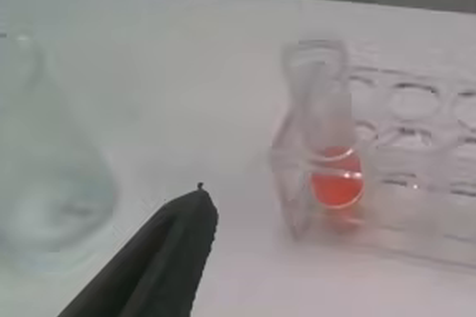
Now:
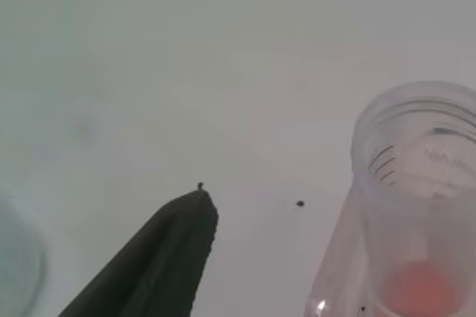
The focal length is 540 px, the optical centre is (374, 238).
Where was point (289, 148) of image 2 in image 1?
[267, 113]
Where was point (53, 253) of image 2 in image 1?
[121, 182]
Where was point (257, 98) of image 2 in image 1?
[245, 86]
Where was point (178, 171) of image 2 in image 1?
[196, 132]
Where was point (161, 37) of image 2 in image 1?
[179, 55]
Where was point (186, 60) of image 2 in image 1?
[197, 67]
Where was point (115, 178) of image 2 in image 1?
[156, 138]
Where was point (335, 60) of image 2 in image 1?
[295, 59]
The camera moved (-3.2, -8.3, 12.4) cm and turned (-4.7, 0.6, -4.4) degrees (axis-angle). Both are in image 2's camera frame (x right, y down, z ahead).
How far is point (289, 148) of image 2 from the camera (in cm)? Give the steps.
In image 1: (267, 113)
Lens distortion: small
With the camera's turn undone = (267, 113) rotated by (4.7, -0.6, 4.4) degrees = (270, 57)
Parallax in y = 57 - 148 = -91 px
Pixels from centre = 57 - 238 = -181 px
Depth = (focal length * move down - pixels from centre * move ahead) / parallax = (540 * (-8.3) - (-181) * 12.4) / (-91) = (-4482 - (-2244.4)) / (-91) = -2237.6 / (-91) = 24.6 cm
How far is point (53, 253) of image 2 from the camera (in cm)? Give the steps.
In image 1: (121, 182)
Lens distortion: small
With the camera's turn undone = (121, 182) rotated by (4.7, -0.6, 4.4) degrees = (117, 116)
Parallax in y = 116 - 253 = -137 px
Pixels from centre = 116 - 238 = -122 px
Depth = (focal length * move down - pixels from centre * move ahead) / parallax = (540 * (-8.3) - (-122) * 12.4) / (-137) = (-4482 - (-1512.8)) / (-137) = -2969.2 / (-137) = 21.7 cm
